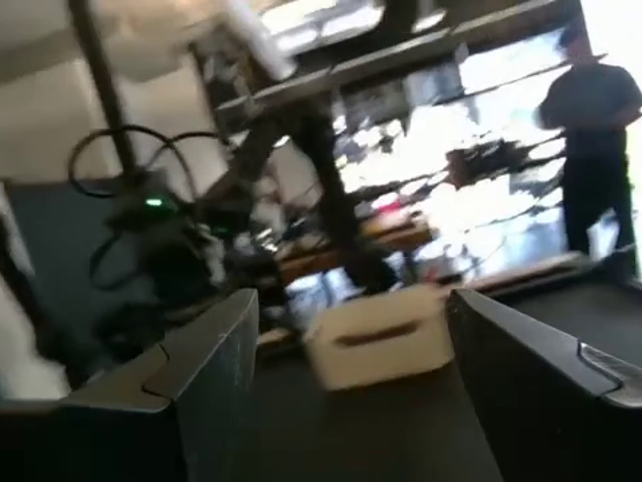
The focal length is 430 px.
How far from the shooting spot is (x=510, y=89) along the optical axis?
3.503 meters

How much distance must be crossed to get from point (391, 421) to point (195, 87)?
3252 millimetres

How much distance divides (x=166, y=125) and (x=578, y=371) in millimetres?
3545

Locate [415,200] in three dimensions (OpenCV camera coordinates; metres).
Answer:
(0.778, -0.336, 3.589)

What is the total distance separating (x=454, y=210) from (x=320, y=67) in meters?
1.601

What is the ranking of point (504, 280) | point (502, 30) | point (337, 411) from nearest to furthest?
point (337, 411), point (504, 280), point (502, 30)

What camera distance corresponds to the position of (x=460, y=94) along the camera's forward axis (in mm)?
3535

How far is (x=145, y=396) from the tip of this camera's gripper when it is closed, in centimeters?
6.1

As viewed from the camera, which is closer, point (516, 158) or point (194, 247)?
point (194, 247)

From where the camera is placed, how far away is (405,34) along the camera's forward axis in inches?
137.19

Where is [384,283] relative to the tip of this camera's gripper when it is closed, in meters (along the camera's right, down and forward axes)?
(0.096, 0.052, 0.628)

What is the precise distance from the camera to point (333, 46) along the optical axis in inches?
139.43

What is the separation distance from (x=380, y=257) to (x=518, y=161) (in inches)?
126.35

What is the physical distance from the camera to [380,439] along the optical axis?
1.574 feet

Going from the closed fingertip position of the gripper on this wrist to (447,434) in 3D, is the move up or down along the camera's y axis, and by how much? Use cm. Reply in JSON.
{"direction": "down", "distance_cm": 18.5}

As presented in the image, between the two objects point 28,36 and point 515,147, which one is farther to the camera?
point 515,147

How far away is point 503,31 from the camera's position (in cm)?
344.2

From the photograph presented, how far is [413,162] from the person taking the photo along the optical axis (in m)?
3.600

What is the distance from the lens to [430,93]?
3548 millimetres

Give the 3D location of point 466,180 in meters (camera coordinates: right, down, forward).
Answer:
(1.182, -0.495, 3.533)

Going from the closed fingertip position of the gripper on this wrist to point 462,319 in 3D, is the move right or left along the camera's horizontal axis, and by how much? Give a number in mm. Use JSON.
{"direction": "right", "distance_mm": 20}

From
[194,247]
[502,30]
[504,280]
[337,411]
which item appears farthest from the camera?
[502,30]

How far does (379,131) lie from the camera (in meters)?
3.597

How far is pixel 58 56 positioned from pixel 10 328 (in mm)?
1896

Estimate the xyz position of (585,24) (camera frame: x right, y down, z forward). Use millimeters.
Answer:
(2071, -1692, 3365)

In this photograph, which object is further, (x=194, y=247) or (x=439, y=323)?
(x=439, y=323)

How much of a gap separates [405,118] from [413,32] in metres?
0.673
